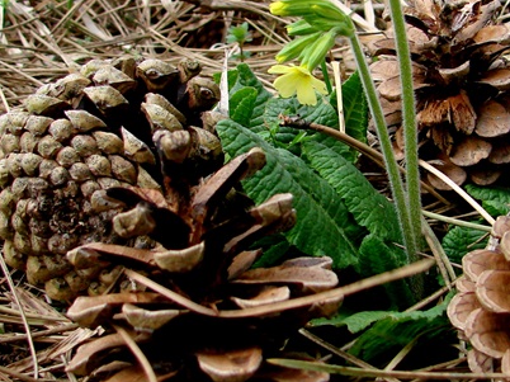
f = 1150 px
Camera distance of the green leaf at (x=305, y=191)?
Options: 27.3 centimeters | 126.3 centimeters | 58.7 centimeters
27.3 centimeters
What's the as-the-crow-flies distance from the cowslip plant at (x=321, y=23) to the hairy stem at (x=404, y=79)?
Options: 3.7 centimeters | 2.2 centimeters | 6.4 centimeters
2.2 centimeters
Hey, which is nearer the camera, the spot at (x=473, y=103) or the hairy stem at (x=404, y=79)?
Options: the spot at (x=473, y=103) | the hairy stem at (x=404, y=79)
the hairy stem at (x=404, y=79)
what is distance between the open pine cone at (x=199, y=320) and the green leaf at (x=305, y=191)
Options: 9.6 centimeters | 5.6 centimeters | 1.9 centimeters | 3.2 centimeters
5.6 centimeters
